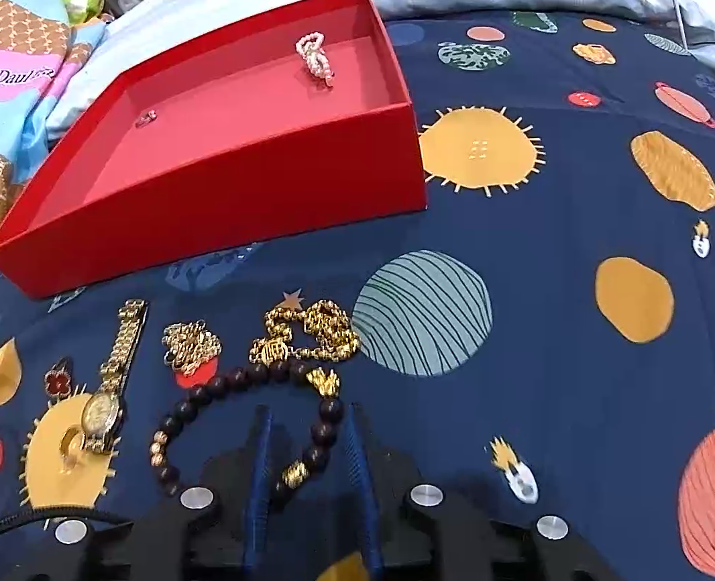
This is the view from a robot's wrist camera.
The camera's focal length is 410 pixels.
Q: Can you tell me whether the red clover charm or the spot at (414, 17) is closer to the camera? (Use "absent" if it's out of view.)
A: the red clover charm
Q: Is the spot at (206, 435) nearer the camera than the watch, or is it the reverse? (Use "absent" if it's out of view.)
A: the spot at (206, 435)
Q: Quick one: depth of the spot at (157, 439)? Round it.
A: 13 cm
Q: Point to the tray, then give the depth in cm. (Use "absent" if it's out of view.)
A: (238, 200), 16 cm
